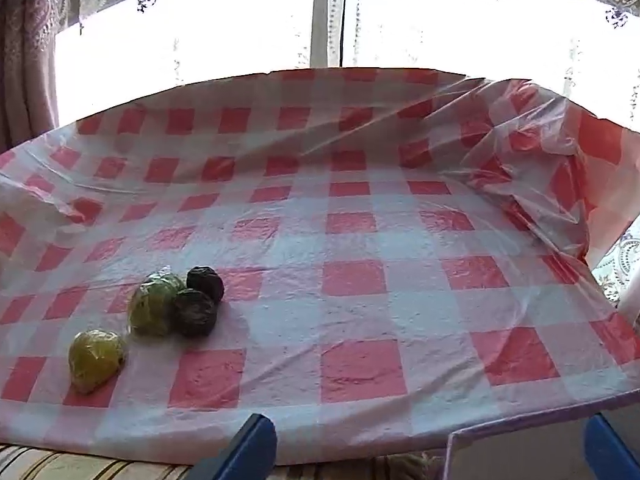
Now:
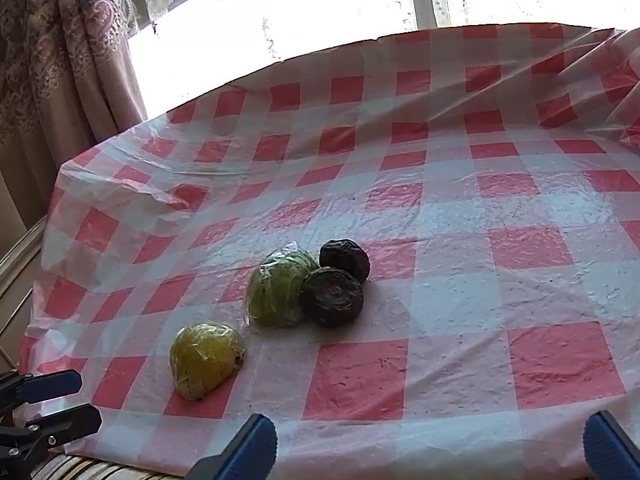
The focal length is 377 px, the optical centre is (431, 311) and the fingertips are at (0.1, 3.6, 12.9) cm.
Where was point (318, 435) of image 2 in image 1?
[176, 418]
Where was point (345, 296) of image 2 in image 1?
[202, 313]
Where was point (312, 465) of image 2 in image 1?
[171, 439]
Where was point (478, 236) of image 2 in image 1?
[313, 268]
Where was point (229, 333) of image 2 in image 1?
[115, 339]
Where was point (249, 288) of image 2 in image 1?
[131, 302]
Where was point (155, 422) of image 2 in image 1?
[55, 411]
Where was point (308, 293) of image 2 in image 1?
[175, 309]
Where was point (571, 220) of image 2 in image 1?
[395, 256]
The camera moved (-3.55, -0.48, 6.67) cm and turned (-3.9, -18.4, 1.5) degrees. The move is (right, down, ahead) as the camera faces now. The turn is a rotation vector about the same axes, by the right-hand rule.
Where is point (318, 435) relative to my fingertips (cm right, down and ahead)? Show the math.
Match in image 1: (176, 418)
Lens distortion: too large to triangulate
Depth ≈ 18.0 cm
Right of the camera ≈ -5.8 cm
Down from the camera ≈ 6.3 cm
Offset = (right, down, depth) − fingertips = (-5.8, 6.3, 18.0) − (0.1, 3.6, 12.9) = (-5.9, 2.7, 5.1) cm
Would closing now pinch that exact spot? no
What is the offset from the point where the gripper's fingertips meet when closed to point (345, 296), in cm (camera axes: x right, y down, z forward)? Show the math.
Match in image 1: (202, 313)
Lens distortion: too large to triangulate
Depth ≈ 23.2 cm
Right of the camera = (x − centre x) × depth / focal length = (345 − 431) × 23.2 / 377 = -5.3 cm
Down from the camera = (y − centre y) × depth / focal length = (296 − 311) × 23.2 / 377 = -0.9 cm
Offset = (right, down, depth) − fingertips = (-5.3, -0.9, 23.2) − (0.1, 3.6, 12.9) = (-5.4, -4.5, 10.3) cm
Would closing now pinch that exact spot? no
